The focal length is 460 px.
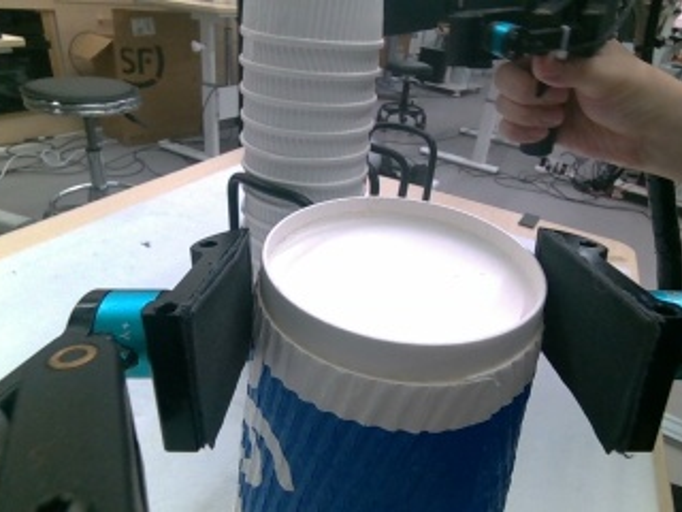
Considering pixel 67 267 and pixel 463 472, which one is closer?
pixel 463 472

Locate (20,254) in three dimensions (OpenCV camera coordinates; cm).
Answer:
(-27.8, -0.1, 40.5)

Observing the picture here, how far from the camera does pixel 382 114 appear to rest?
11.111 feet

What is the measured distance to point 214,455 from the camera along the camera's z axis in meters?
0.256

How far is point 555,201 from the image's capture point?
2464 millimetres

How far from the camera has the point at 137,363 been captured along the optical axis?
79 mm

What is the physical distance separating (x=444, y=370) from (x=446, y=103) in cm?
446.5

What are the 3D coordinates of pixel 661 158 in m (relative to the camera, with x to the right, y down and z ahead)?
(0.208, -0.063, 0.293)

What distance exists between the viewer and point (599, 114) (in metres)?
0.281

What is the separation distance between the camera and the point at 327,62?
0.768 feet

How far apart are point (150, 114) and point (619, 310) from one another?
2761 mm

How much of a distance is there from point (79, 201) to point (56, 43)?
112.5 centimetres

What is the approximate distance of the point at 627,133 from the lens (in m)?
0.288

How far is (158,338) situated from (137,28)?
8.791ft

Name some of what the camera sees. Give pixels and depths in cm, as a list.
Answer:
- cup (395, 353): 7.0 cm

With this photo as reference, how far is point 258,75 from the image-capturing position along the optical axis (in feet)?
0.795

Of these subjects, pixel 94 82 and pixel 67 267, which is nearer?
pixel 67 267
